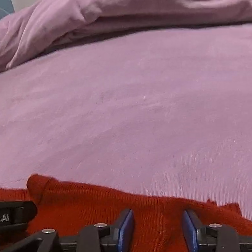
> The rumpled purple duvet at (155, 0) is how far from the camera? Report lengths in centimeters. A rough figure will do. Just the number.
54
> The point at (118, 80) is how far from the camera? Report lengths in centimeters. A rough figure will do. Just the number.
37
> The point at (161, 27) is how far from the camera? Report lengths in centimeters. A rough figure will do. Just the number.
59
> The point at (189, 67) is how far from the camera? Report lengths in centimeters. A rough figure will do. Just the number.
34
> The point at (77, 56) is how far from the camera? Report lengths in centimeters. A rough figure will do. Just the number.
56
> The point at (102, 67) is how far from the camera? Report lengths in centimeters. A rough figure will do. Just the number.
44
